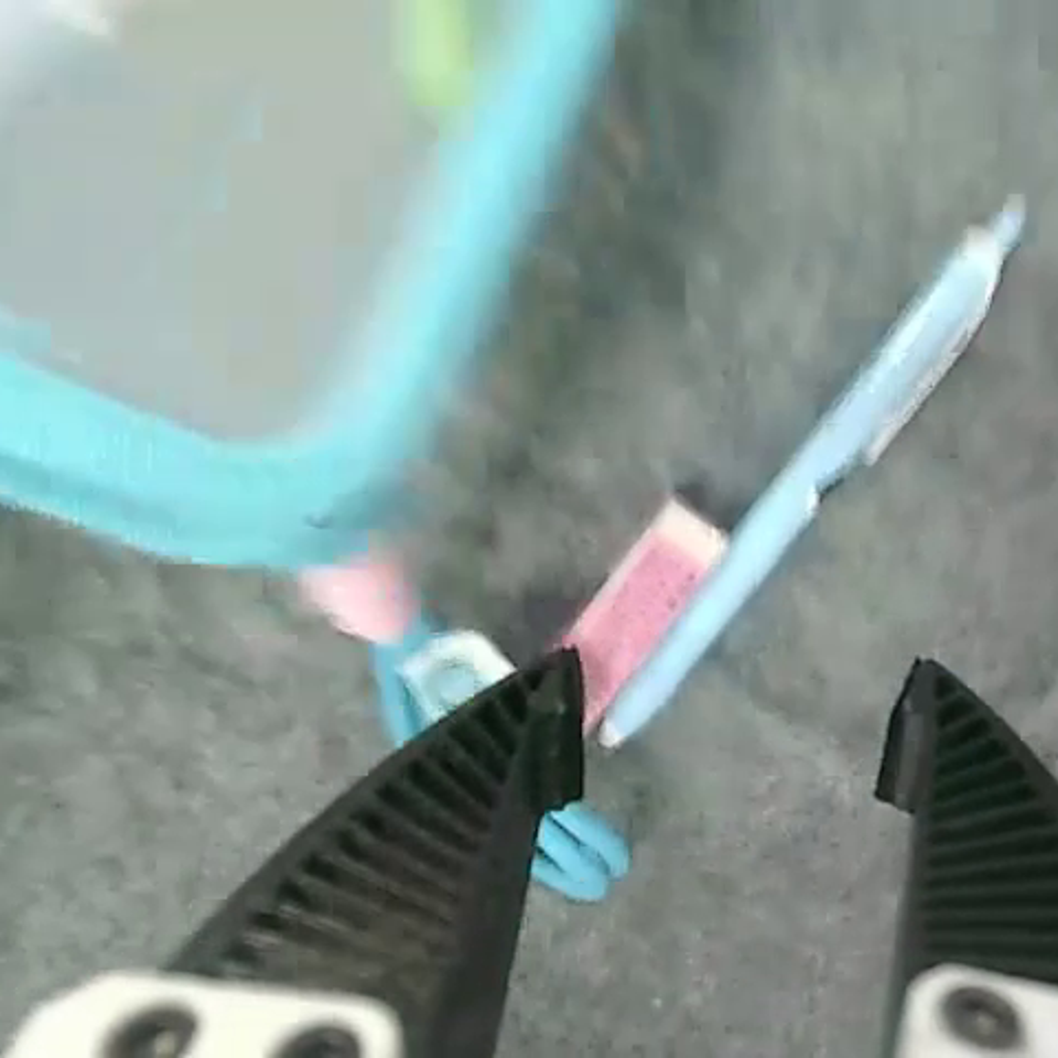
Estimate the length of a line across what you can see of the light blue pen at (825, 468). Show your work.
Real size ≈ 14.7 cm
Edge pixels: (608, 747), (1026, 212)
Apparent size = sqrt((1026 - 608)^2 + (747 - 212)^2) = 679 px
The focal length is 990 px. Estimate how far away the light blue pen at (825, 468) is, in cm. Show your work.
Distance from the camera = focal length * real size / apparent size = 990 * 14.7 / 679 = 21.4 cm
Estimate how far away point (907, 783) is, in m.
0.115
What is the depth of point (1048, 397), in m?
0.217
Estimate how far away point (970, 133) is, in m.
0.207
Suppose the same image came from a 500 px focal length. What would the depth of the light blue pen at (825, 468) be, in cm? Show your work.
Distance from the camera = focal length * real size / apparent size = 500 * 14.7 / 679 = 10.8 cm
